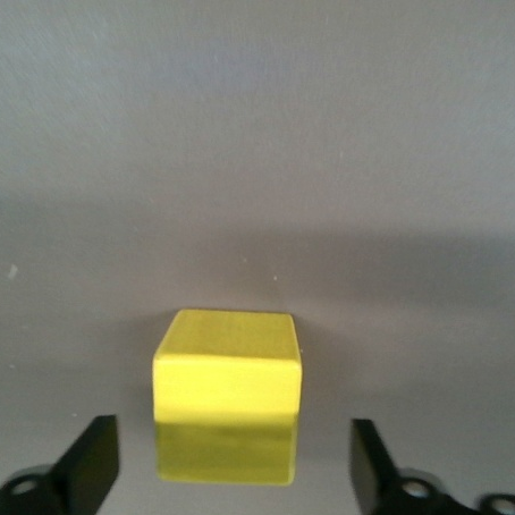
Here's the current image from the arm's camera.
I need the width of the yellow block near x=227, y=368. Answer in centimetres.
4.7 cm
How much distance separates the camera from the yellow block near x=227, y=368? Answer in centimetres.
14.2 cm
